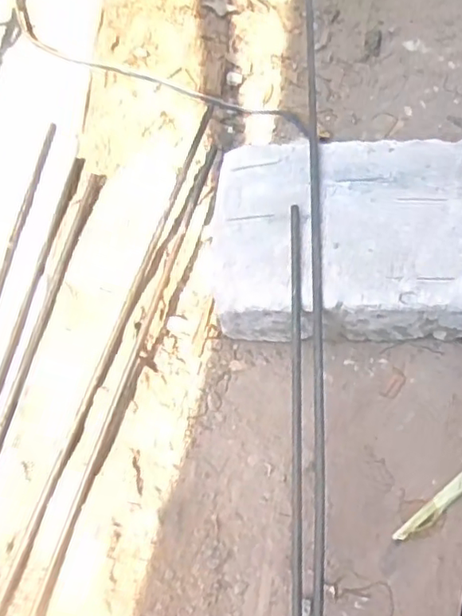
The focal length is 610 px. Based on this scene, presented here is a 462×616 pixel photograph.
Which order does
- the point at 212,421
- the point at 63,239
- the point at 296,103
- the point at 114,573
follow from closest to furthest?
the point at 114,573
the point at 212,421
the point at 63,239
the point at 296,103

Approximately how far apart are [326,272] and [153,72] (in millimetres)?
428

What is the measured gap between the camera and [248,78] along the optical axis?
0.85 meters

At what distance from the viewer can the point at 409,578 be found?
55.3 centimetres

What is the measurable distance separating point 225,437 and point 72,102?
0.47 metres

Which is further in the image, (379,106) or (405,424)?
(379,106)

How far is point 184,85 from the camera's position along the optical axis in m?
0.84

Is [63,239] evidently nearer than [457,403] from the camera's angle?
No

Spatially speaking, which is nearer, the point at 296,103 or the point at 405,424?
the point at 405,424

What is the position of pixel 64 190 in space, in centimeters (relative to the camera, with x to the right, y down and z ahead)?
(-18.6, -13.9, 76.9)

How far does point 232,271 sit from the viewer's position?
625 mm

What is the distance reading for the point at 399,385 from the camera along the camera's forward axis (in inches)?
24.67

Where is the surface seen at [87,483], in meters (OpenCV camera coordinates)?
(-0.126, 0.162, 0.614)

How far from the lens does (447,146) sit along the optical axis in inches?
24.00

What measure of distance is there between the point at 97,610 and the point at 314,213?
1.355ft

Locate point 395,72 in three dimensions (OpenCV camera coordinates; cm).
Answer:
(22.5, -32.2, 79.8)

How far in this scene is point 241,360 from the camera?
0.68 meters

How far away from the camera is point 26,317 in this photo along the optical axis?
27.82 inches

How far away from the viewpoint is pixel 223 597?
0.59 meters

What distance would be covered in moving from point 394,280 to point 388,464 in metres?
0.19

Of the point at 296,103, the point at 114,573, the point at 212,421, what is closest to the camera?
the point at 114,573

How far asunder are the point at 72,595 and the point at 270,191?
0.41m

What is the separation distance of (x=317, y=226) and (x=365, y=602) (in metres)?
0.36
